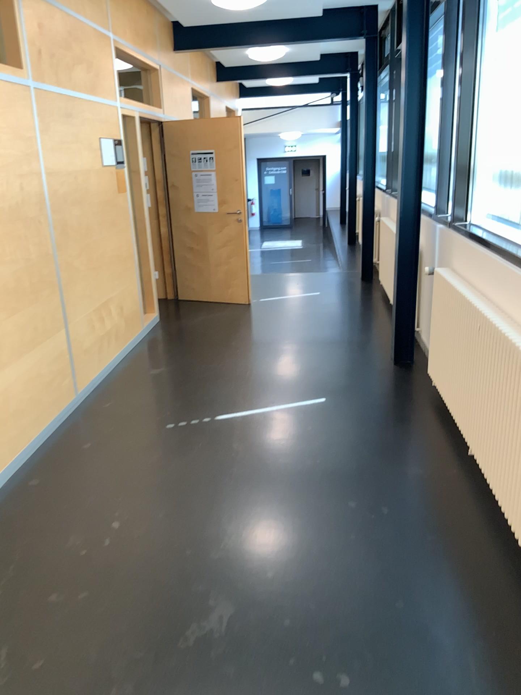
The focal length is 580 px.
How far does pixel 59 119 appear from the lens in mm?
3789

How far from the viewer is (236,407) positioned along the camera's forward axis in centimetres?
387

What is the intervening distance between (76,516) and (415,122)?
3.30 metres

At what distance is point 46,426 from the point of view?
3584 millimetres

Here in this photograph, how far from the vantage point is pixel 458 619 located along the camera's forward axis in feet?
6.77

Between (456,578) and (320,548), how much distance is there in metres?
0.55

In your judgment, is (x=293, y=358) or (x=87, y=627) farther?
(x=293, y=358)

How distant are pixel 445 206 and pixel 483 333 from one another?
6.43ft

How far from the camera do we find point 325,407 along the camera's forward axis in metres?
3.81

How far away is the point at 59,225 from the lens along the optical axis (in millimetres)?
3748

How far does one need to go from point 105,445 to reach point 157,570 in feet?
3.95

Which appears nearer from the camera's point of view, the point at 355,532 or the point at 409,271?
the point at 355,532

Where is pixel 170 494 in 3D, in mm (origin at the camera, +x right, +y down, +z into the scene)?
(-444, 774, 2912)

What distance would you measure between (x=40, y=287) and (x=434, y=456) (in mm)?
2468

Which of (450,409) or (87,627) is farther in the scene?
(450,409)

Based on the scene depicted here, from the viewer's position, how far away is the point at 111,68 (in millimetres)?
4801

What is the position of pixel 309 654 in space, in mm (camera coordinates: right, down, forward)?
(167, 1050, 1938)

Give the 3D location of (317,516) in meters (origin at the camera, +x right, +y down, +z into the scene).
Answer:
(0.27, 0.81, 2.68)

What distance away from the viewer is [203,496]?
2.88 metres

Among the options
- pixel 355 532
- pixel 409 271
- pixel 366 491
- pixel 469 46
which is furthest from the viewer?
pixel 409 271

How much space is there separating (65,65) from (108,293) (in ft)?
5.48

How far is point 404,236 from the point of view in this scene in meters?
4.23

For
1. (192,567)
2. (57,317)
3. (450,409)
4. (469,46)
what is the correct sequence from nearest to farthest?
(192,567)
(450,409)
(57,317)
(469,46)
